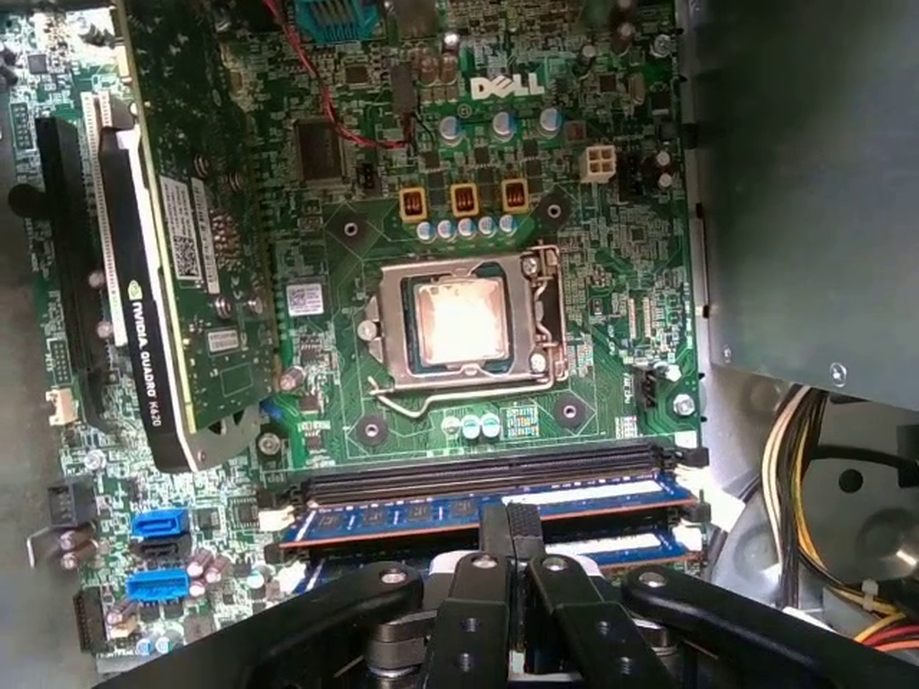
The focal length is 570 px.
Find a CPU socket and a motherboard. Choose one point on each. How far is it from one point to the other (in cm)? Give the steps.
CPU socket: pixel (477, 322), depth ~ 20.7 cm
Motherboard: pixel (381, 240), depth ~ 20.8 cm
Offset in the image plane ~ 4.6 cm
Depth offset = 20.8 - 20.7 = 0.1 cm
Distance = sqrt(offset in the image plane**2 + depth offset**2) = sqrt(4.6**2 + 0.1**2) = 4.6 cm
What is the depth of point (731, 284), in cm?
20.1
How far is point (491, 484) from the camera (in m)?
0.210
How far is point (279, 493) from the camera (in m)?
0.202
